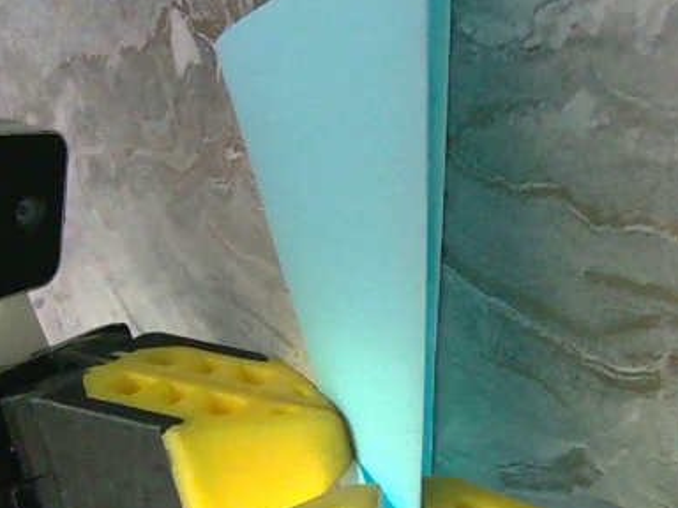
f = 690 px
Question: Find the depth of the point at (2, 360). Report lengths in m. Roughly is fine.
Answer: roughly 0.19 m

Question: Please tell me the depth of the point at (655, 9) as seen from the camera. Report lengths in m. Roughly is fine.
Answer: roughly 0.07 m

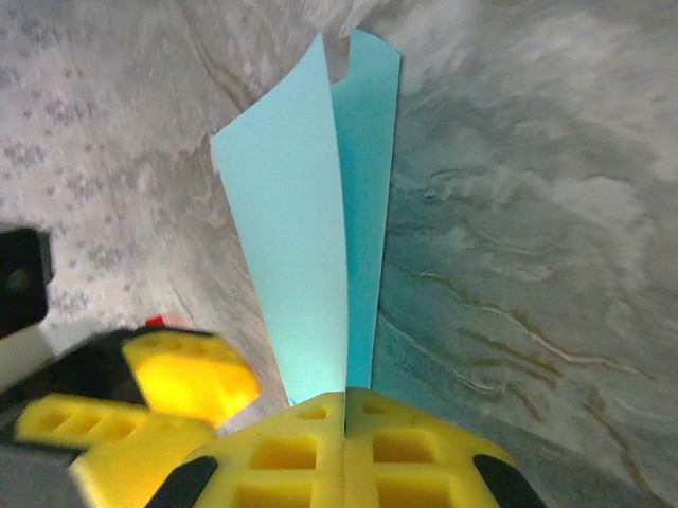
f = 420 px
Question: Find the depth of the point at (167, 44). Report lengths in m. Roughly is fine.
Answer: roughly 0.21 m

Question: Please tell me the depth of the point at (459, 316) as seen from the camera. Report lengths in m. Roughly is fine.
Answer: roughly 0.09 m

